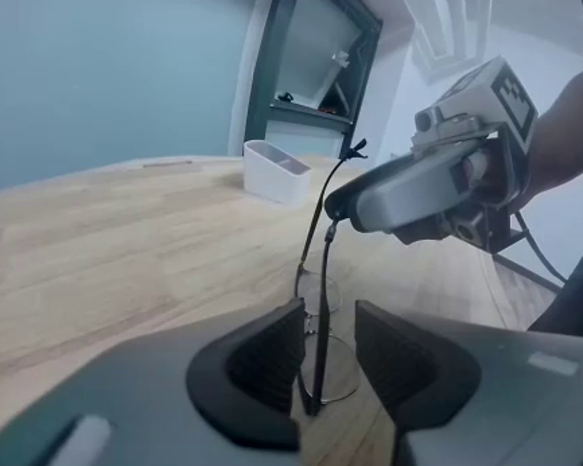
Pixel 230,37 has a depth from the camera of 64 centimeters.
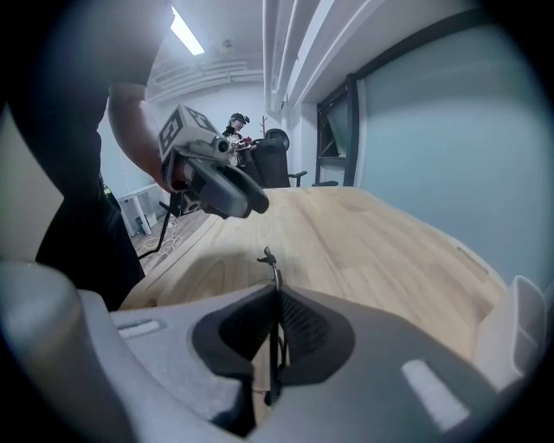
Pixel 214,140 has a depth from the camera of 17 centimeters.
